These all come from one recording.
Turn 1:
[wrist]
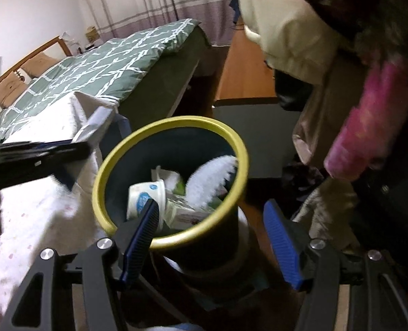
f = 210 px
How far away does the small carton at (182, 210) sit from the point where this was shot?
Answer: About 10.4 inches from the camera.
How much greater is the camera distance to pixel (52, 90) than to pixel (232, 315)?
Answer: The gap is 28.8 inches.
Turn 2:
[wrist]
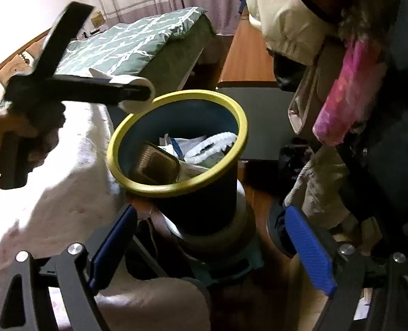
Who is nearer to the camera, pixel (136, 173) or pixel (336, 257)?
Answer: Closer: pixel (336, 257)
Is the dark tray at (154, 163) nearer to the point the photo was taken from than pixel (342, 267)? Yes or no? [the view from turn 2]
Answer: No.
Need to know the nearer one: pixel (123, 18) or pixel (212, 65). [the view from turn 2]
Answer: pixel (212, 65)
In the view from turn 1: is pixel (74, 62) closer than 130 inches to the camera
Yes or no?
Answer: Yes.
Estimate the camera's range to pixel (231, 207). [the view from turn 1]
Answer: Roughly 8.8 inches from the viewpoint.
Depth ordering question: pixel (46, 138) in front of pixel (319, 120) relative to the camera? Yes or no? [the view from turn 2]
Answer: Yes.
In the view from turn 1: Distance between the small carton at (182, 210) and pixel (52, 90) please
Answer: Somewhere around 74.2 inches.
